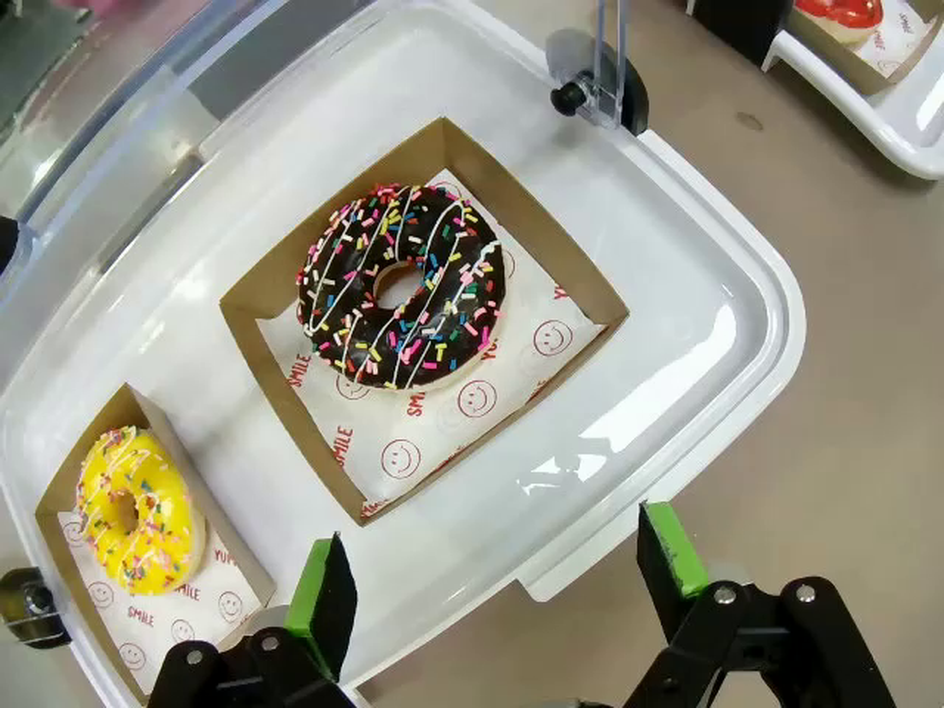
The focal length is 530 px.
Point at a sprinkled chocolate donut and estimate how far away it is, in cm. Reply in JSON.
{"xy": [410, 345], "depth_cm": 21.3}
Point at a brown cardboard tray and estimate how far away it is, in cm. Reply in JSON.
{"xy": [267, 288], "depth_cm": 25.2}
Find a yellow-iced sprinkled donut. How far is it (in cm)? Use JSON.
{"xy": [142, 524], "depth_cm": 22.7}
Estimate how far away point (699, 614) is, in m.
0.084
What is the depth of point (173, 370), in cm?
27.1
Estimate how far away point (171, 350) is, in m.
0.273
